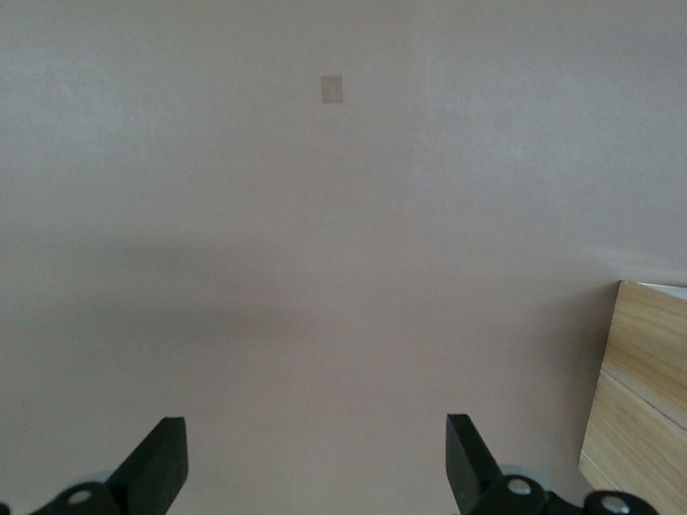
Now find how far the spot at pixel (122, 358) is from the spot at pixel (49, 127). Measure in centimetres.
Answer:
28.5 cm
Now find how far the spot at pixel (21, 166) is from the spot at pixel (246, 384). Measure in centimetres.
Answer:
36.9 cm
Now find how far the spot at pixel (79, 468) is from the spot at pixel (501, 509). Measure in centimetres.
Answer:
65.8 cm
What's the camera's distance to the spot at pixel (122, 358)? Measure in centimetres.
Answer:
55.1 cm
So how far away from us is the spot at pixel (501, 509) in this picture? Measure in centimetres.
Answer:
9.6 cm
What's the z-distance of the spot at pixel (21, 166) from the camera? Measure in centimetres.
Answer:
50.7 cm
